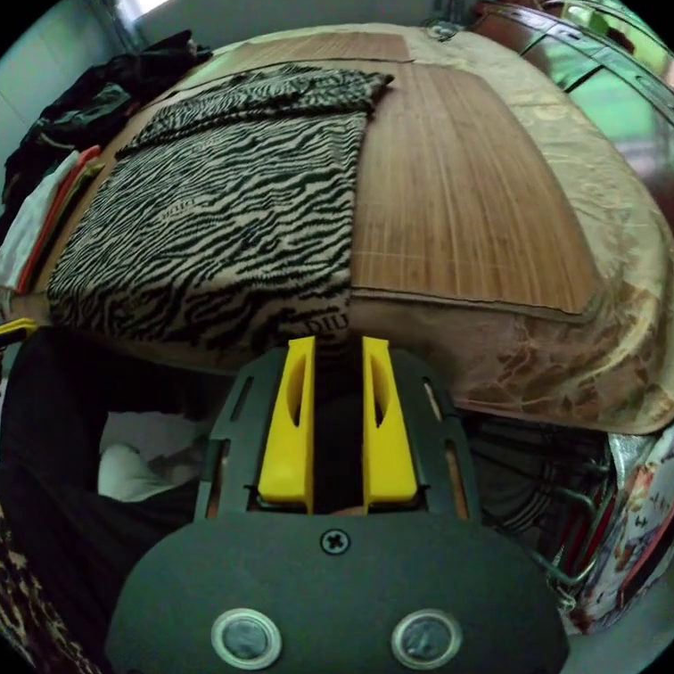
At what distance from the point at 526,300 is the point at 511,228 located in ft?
0.282

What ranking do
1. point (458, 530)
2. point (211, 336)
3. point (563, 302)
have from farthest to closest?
point (211, 336) > point (563, 302) > point (458, 530)

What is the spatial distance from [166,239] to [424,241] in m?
0.289

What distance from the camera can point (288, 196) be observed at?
0.243m

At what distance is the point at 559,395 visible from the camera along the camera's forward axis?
0.660ft

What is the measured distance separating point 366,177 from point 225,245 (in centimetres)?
17.3

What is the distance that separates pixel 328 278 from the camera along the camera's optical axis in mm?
204

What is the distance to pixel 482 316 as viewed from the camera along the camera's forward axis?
7.54 inches

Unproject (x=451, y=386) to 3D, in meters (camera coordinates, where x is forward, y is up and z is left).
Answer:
(0.245, -0.052, -0.123)

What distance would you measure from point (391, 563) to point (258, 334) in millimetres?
222

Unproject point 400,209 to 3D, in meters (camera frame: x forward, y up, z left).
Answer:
(0.230, 0.131, -0.064)

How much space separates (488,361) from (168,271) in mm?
344

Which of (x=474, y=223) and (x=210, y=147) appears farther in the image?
(x=210, y=147)

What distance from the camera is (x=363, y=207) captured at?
236mm

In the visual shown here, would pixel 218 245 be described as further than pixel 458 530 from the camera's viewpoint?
Yes

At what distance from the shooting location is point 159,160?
323 millimetres

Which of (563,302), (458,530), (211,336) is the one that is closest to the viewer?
(458,530)

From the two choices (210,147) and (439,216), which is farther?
(210,147)

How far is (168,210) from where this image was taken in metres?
0.262

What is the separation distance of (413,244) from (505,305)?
0.099m

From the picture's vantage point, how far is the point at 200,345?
0.262m

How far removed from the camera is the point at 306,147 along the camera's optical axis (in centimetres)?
27.2

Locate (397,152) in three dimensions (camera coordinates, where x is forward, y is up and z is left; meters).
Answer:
(0.262, 0.237, -0.075)
